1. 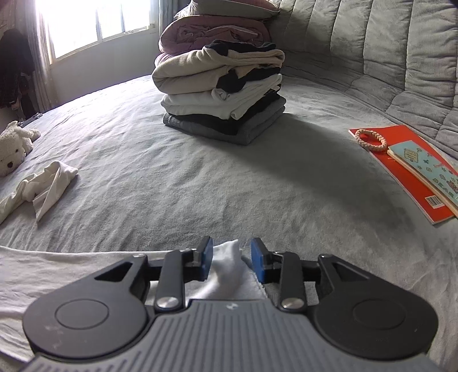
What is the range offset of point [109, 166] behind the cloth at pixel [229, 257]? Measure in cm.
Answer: around 15.7 cm
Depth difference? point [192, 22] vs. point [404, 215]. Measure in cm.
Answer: around 52.9 cm
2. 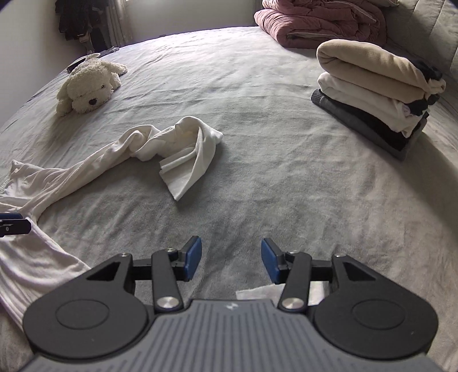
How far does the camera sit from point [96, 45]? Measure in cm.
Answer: around 174.2 cm
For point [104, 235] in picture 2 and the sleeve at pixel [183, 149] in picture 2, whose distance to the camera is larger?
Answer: the sleeve at pixel [183, 149] in picture 2
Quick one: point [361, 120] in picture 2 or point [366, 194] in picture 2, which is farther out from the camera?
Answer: point [361, 120] in picture 2
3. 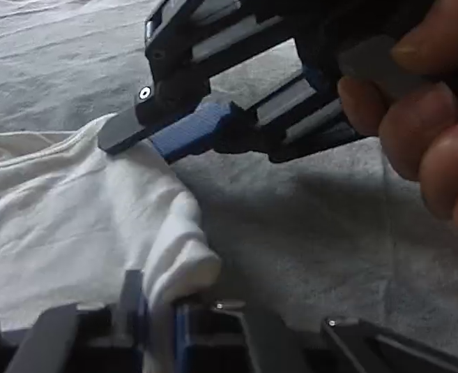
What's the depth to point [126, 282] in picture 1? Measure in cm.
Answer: around 6.0 cm
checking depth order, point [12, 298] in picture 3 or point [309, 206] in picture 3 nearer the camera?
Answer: point [12, 298] in picture 3
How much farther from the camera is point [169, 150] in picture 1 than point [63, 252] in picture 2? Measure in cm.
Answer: 13.6 cm
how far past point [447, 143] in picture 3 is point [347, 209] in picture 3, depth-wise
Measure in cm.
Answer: around 8.3 cm
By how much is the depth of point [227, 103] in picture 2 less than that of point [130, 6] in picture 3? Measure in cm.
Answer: 11.0 cm
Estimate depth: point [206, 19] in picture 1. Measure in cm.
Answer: around 71.0 cm
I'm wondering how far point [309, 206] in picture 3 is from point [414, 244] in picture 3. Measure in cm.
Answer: around 4.8 cm
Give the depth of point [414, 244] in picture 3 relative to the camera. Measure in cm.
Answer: around 20.0 cm
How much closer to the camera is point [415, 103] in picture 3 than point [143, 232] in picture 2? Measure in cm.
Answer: 5.6 cm
